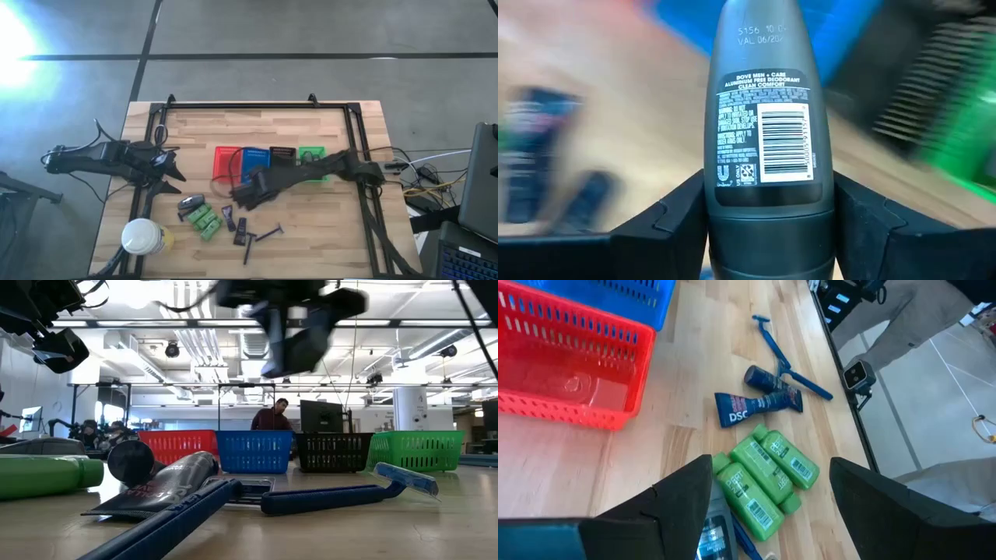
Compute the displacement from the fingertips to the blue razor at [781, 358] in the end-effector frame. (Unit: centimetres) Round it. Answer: right by 4 cm, then up by 2 cm, then forward by 29 cm
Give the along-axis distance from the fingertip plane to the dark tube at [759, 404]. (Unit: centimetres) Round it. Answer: 19 cm
